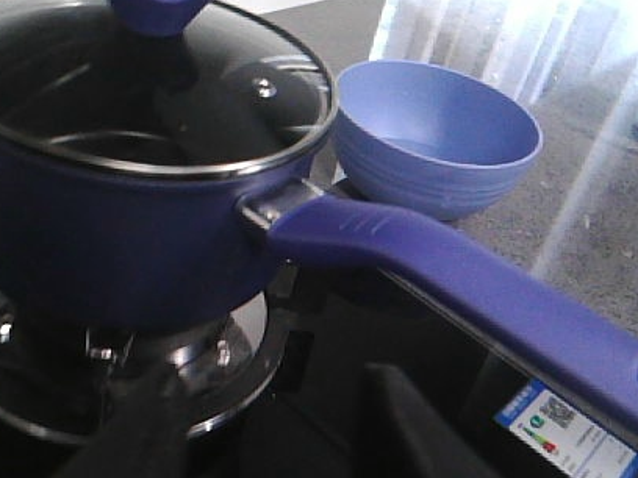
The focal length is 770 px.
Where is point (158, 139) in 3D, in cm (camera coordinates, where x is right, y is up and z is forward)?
(-5.8, 3.6, 27.3)

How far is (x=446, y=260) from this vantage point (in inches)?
9.84

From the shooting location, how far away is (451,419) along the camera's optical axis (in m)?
0.101

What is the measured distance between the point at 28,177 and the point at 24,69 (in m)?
0.047

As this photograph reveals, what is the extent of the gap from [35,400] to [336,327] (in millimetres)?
167

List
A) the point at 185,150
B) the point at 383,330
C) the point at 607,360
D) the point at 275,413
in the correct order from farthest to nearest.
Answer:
the point at 383,330, the point at 275,413, the point at 185,150, the point at 607,360

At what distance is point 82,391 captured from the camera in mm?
91

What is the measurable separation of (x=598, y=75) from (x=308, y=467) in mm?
624

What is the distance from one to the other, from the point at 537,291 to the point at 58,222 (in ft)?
0.560

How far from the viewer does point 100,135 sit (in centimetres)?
26.8

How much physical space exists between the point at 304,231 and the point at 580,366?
0.105 meters

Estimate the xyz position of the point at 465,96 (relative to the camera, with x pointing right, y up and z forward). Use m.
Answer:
(0.112, 0.110, 0.596)

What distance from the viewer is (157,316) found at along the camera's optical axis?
31.9 cm

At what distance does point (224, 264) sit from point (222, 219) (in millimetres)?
25

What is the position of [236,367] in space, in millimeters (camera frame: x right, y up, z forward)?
(-41, -64, 384)

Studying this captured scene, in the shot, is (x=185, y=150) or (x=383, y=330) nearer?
(x=185, y=150)

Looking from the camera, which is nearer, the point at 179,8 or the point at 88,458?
the point at 88,458

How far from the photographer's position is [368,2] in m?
0.872

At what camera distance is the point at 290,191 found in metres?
0.293

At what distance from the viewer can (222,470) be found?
1.140ft

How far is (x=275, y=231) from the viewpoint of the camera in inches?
11.35

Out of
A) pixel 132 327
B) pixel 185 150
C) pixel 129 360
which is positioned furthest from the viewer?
pixel 129 360

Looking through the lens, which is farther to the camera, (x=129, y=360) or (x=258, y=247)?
(x=129, y=360)
